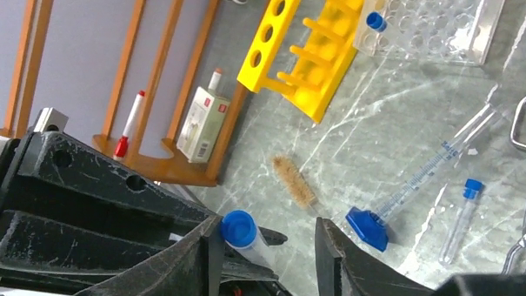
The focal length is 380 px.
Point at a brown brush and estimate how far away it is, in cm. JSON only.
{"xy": [294, 180], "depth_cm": 49.2}
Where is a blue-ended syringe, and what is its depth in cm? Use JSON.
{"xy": [396, 201], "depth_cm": 40.1}
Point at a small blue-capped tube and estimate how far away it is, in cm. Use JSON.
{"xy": [462, 211], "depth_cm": 35.1}
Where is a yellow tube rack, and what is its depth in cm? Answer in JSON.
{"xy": [301, 49], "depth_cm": 42.6}
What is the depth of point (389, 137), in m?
0.414
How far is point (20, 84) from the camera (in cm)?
47.8
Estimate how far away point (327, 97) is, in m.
0.474
